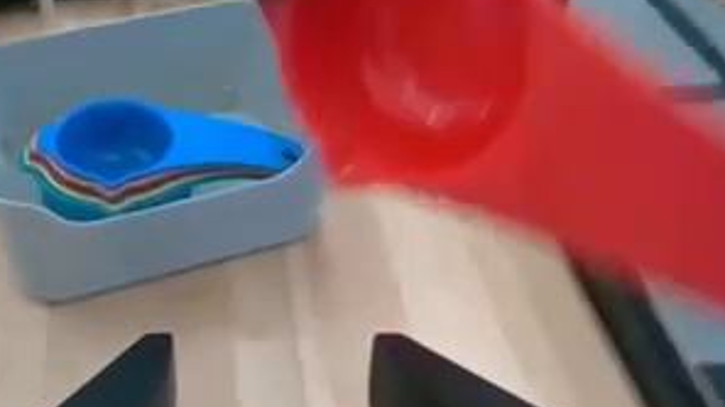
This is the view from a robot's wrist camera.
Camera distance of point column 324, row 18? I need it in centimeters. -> about 18.1 cm
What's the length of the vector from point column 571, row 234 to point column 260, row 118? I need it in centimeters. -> about 37.4 cm
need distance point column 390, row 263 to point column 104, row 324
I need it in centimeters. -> about 16.2 cm
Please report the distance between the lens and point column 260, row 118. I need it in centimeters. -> about 51.9 cm
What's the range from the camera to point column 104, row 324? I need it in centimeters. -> about 39.5 cm
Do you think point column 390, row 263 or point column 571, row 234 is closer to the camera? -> point column 571, row 234
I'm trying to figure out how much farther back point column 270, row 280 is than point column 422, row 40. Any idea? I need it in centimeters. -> about 25.3 cm
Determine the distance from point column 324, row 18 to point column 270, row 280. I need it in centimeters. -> about 27.0 cm
